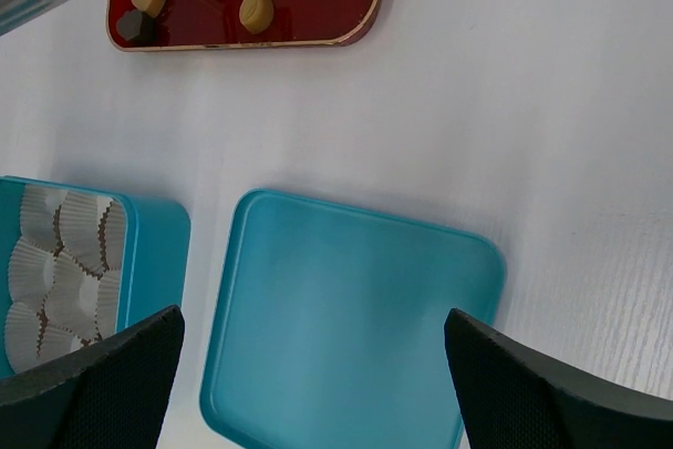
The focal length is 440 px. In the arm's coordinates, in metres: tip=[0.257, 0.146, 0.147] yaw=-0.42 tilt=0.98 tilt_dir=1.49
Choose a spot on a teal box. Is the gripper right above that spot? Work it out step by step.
Teal box: at (157, 222)
Going straight down, the gripper lands at: (412, 300)
Error right in the image ≈ -0.176 m
Error up in the image ≈ 0.053 m
Image right, in the arm's axes = (cos(yaw), sin(yaw)) = (cos(-0.42), sin(-0.42)) = (0.913, -0.408)
Image up, in the arm's axes = (-sin(yaw), cos(yaw)) = (0.408, 0.913)
Move = error right × image right + error up × image up = -0.176 × (0.913, -0.408) + 0.053 × (0.408, 0.913) = (-0.139, 0.120) m
Goal = tip + move = (0.257, 0.146) + (-0.139, 0.120) = (0.118, 0.266) m
Distance to move = √((-0.139)² + 0.120²) = 0.184 m
Lined up (within 0.02 m)? 0.184 ≥ 0.02, so no
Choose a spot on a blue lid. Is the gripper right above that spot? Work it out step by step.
Blue lid: at (327, 379)
Going straight down, the gripper lands at: (412, 300)
Error right in the image ≈ -0.058 m
Error up in the image ≈ -0.056 m
Image right, in the arm's axes = (cos(yaw), sin(yaw)) = (cos(-0.42), sin(-0.42)) = (0.913, -0.408)
Image up, in the arm's axes = (-sin(yaw), cos(yaw)) = (0.408, 0.913)
Move = error right × image right + error up × image up = -0.058 × (0.913, -0.408) + (-0.056) × (0.408, 0.913) = (-0.076, -0.027) m
Goal = tip + move = (0.257, 0.146) + (-0.076, -0.027) = (0.181, 0.119) m
Distance to move = √((-0.076)² + (-0.027)²) = 0.081 m
Lined up (within 0.02 m)? 0.081 ≥ 0.02, so no
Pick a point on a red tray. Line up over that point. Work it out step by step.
Red tray: at (189, 24)
Going straight down, the gripper lands at: (412, 300)
Error right in the image ≈ -0.172 m
Error up in the image ≈ 0.211 m
Image right, in the arm's axes = (cos(yaw), sin(yaw)) = (cos(-0.42), sin(-0.42)) = (0.913, -0.408)
Image up, in the arm's axes = (-sin(yaw), cos(yaw)) = (0.408, 0.913)
Move = error right × image right + error up × image up = -0.172 × (0.913, -0.408) + 0.211 × (0.408, 0.913) = (-0.071, 0.263) m
Goal = tip + move = (0.257, 0.146) + (-0.071, 0.263) = (0.186, 0.409) m
Distance to move = √((-0.071)² + 0.263²) = 0.272 m
Lined up before the move (within 0.02 m)? 0.272 ≥ 0.02, so no
